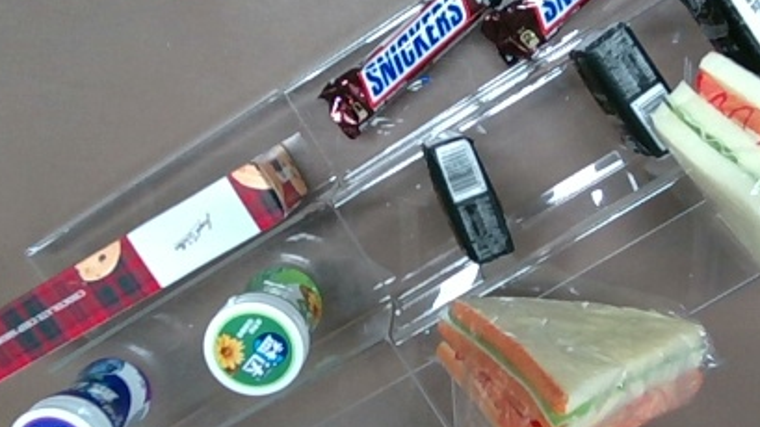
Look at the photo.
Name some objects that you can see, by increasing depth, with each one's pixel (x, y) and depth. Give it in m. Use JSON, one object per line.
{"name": "chocolate bar", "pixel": [617, 71], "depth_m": 0.383}
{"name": "white plastic bottle", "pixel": [259, 340], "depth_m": 0.389}
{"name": "chocolate bar", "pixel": [463, 188], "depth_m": 0.397}

